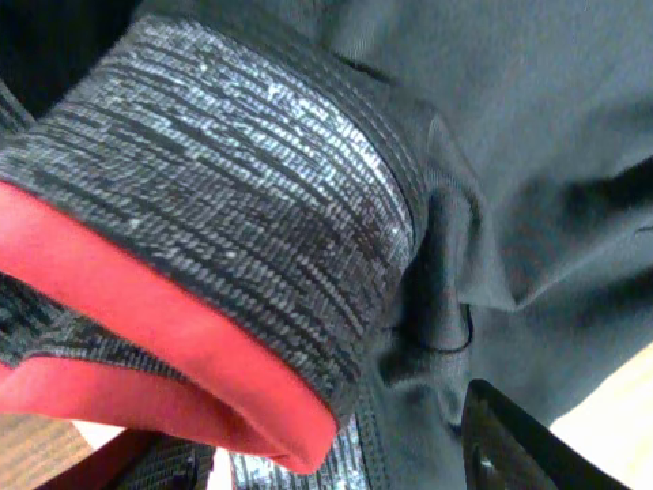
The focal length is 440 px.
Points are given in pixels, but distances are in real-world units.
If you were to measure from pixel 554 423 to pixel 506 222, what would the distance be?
0.073 m

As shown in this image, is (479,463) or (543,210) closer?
(479,463)

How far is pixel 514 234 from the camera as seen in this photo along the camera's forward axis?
139 mm

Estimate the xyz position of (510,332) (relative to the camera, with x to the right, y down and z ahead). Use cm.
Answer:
(6.1, 2.9, 14.4)

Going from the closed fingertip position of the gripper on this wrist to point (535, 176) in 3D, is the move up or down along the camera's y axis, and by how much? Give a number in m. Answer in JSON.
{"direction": "up", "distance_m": 0.055}

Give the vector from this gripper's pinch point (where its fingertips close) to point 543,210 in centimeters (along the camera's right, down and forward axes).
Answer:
(6.9, -4.5, 4.4)

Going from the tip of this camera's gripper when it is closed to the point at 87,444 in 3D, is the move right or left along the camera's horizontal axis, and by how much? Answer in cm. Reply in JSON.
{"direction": "left", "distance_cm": 6.4}

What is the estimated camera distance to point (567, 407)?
0.150m

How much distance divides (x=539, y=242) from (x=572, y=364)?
44mm

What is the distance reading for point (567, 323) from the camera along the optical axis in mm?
147

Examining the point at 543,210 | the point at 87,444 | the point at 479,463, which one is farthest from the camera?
the point at 543,210

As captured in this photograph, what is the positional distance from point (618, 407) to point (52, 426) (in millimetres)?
182

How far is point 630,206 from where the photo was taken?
0.459 feet

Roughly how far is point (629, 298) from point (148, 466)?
6.13 inches

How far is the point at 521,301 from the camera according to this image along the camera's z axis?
0.141 metres

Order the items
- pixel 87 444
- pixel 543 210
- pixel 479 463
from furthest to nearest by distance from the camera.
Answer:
pixel 543 210, pixel 87 444, pixel 479 463

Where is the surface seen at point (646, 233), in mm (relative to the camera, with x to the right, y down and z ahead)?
(108, -4, 146)

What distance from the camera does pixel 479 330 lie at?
0.465 ft

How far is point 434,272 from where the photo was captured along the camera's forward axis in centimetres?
12.8

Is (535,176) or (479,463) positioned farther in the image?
(535,176)

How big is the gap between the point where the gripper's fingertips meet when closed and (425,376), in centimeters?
4.9

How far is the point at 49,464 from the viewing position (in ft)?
0.383

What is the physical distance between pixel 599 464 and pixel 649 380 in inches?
1.41

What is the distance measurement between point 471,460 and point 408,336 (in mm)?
50

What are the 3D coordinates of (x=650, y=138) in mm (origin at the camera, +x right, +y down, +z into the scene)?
(105, -35, 140)

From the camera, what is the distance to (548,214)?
0.140m
